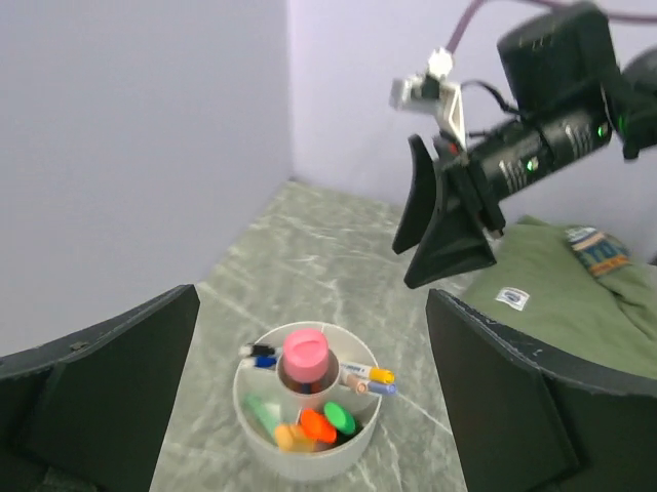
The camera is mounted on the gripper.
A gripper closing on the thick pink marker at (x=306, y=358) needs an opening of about 4cm.
